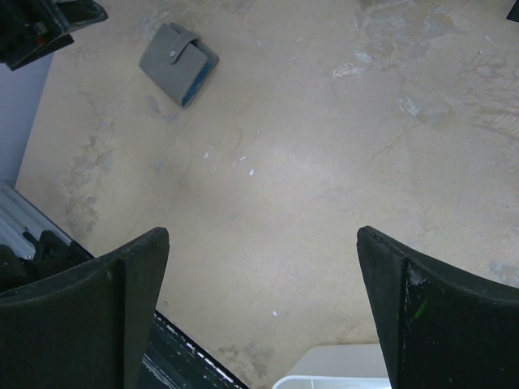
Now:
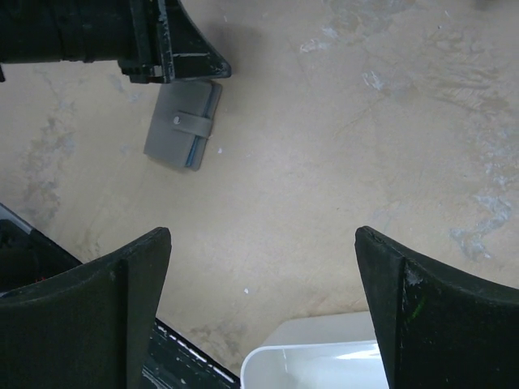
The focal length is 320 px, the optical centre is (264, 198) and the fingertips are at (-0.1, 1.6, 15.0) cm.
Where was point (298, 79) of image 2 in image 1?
[331, 103]
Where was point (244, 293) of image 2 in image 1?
[272, 316]
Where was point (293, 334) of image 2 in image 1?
[321, 361]
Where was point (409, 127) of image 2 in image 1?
[447, 154]
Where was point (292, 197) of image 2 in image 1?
[323, 221]
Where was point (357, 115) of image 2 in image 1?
[391, 141]
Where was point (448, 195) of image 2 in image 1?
[489, 226]
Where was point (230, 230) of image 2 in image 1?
[260, 251]
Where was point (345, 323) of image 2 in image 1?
[375, 353]
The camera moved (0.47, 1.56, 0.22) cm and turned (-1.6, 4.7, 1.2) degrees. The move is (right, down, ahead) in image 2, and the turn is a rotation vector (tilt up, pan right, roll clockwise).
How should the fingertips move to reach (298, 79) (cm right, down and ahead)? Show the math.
Same point in image 1: (331, 103)
Lens distortion: small, but there's too little parallax to triangulate reliably
Estimated depth ≈ 34.0 cm
Right of the camera ≈ 3.6 cm
Down from the camera ≈ -12.8 cm
Offset = (right, down, depth) − fingertips = (3.6, -12.8, 34.0) − (-0.1, 1.6, 15.0) = (3.7, -14.4, 19.0) cm
Would closing now pinch that exact spot? no
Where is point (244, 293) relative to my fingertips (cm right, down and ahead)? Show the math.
Same point in image 1: (272, 316)
Lens distortion: small
Corrected for the turn = (272, 316) rotated by (1.6, -4.7, -1.2) degrees = (248, 306)
Shift in y = 306 − 293 = 13 px
Pixels from centre = 306 − 198 = 108 px
Depth = (focal length × move down − pixels from centre × move ahead) ÷ shift = (320 × 1.56 − 108 × 0.22) ÷ 13 = (499.2 − 23.76) ÷ 13 = 475.44 ÷ 13 = 36.6 cm
Right of the camera = (x − centre x) × depth ÷ focal length = (244 − 264) × 36.6 ÷ 320 = -2.3 cm
Down from the camera = (y − centre y) × depth ÷ focal length = (293 − 198) × 36.6 ÷ 320 = 10.9 cm
Offset = (right, down, depth) − fingertips = (-2.3, 10.9, 36.6) − (-0.1, 1.6, 15.0) = (-2.2, 9.3, 21.6) cm
Would closing now pinch that exact spot? no
